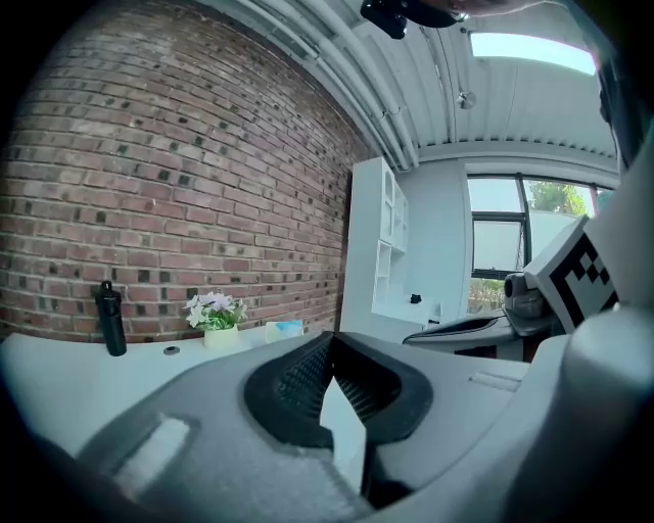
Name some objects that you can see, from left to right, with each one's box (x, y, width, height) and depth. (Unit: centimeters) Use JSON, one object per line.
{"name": "potted flower plant", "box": [184, 292, 62, 57], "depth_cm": 42.3}
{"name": "white shelf cabinet", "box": [340, 158, 92, 184], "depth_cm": 100.9}

